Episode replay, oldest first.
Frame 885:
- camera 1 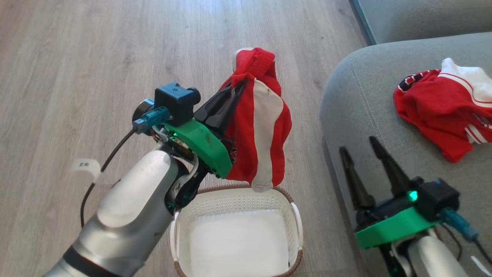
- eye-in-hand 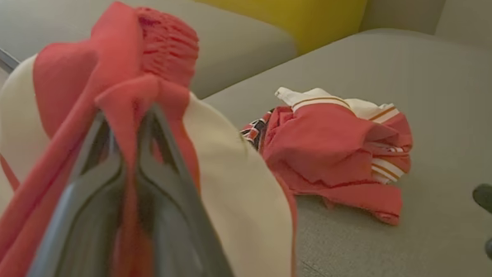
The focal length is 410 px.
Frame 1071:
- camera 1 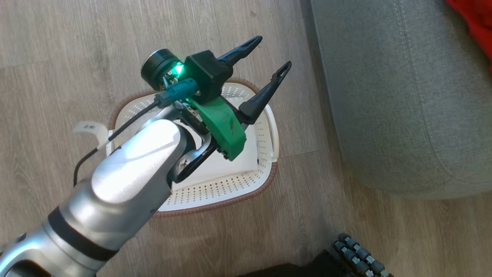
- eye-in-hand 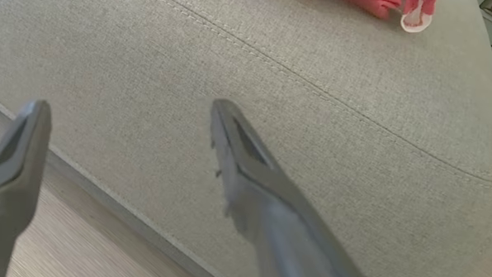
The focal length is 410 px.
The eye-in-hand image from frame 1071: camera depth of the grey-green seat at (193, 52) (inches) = 12
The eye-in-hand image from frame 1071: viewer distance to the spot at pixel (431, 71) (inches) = 14
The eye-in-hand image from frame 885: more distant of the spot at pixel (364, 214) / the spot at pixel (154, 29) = spot at pixel (364, 214)
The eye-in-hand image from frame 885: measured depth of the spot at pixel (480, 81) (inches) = 39
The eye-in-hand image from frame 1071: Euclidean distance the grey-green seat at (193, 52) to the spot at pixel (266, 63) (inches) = 2
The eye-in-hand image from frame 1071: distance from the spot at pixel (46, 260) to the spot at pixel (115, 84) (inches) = 10
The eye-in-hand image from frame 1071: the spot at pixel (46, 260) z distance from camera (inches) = 18
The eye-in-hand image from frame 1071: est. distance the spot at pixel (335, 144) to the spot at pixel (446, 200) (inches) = 3
